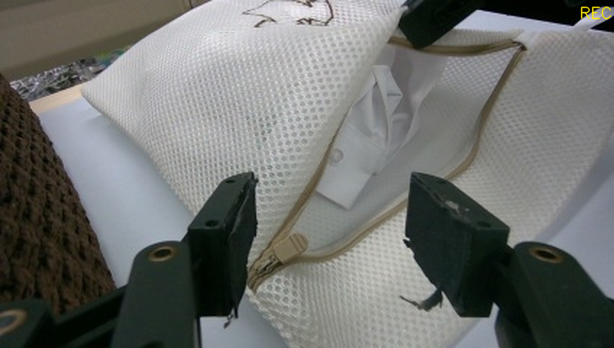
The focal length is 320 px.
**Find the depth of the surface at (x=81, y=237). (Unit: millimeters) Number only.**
183

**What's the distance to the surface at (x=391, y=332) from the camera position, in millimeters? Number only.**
155

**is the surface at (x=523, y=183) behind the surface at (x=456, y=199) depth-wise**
Yes.

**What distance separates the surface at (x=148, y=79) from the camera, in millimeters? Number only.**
251

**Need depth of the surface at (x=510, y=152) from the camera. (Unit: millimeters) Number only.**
217

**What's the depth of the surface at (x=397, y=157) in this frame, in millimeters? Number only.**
238

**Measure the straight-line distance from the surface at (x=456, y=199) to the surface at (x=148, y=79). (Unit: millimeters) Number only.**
251

